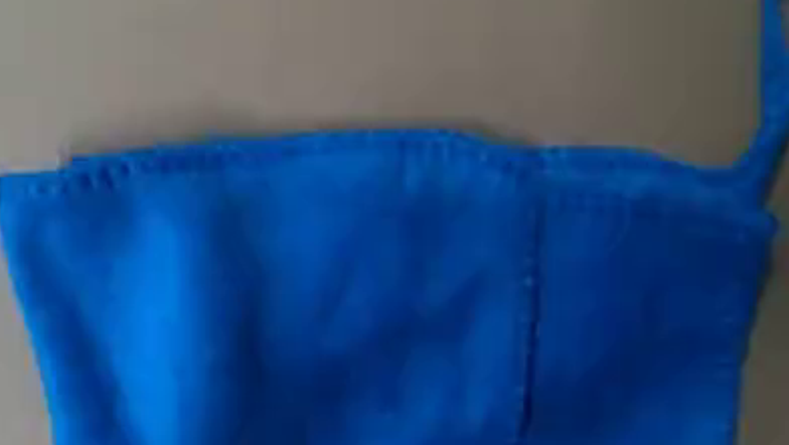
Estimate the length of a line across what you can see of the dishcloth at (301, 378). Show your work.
True size ≈ 16.7 cm
Edge pixels: (49, 401), (746, 339)
Size in pixels = √((746 - 49)² + (401 - 339)²) = 700 px
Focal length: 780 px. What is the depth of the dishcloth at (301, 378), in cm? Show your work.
Distance from the camera = focal length × true size / size in pixels = 780 × 16.7 / 700 = 18.6 cm
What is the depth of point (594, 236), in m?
0.180
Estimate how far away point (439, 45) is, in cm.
17.6
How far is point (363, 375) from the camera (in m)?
0.182
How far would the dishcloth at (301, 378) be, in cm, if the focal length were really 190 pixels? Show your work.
Distance from the camera = focal length × true size / size in pixels = 190 × 16.7 / 700 = 4.5 cm
